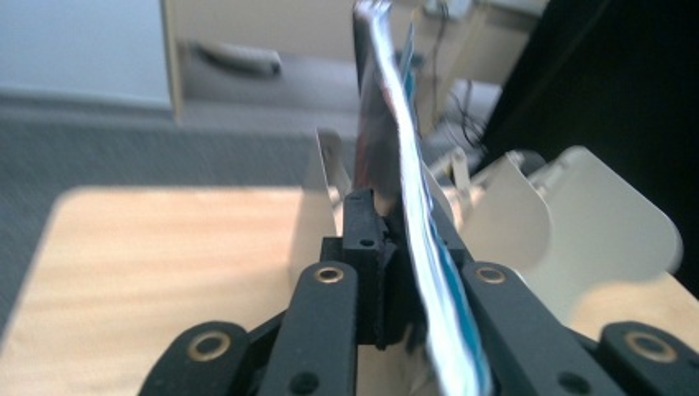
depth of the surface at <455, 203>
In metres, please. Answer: 0.404 m
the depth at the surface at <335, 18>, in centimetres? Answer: 136.1 cm
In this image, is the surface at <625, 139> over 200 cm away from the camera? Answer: No
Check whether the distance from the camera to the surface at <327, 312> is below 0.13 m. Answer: Yes
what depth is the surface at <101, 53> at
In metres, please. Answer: 1.246 m
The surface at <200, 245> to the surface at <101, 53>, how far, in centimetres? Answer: 126.2 cm
